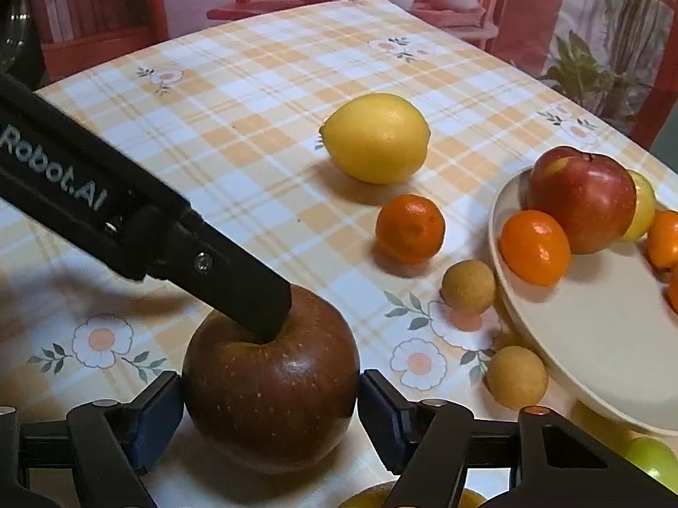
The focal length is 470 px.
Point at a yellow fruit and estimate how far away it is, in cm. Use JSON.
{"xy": [378, 136], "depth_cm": 24.9}
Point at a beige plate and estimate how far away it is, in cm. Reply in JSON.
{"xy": [668, 375], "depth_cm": 18.5}
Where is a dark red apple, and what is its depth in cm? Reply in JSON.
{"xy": [583, 191], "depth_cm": 20.5}
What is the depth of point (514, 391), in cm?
17.4
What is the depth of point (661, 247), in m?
0.225
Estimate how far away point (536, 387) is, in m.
0.171
